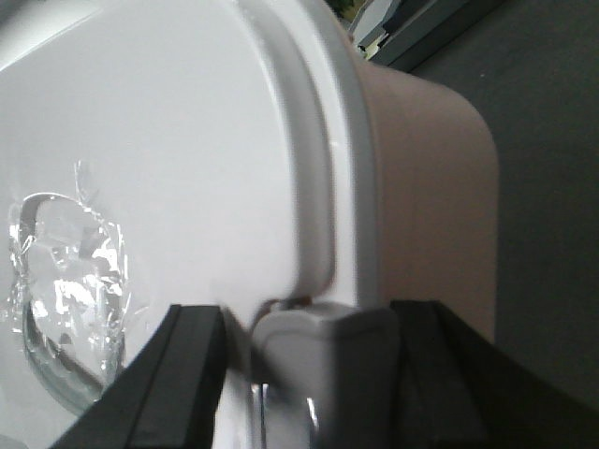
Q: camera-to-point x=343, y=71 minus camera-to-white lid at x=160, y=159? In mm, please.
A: Something like -26 millimeters.
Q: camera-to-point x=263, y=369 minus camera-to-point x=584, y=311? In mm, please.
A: Something like -234 millimeters.
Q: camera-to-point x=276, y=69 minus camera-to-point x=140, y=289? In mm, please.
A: Something like -37 millimeters.
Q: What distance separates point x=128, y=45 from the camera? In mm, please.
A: About 114 millimeters from the camera.
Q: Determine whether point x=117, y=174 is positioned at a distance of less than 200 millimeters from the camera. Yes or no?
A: Yes
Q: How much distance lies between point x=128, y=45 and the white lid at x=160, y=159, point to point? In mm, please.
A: Around 29 millimeters.
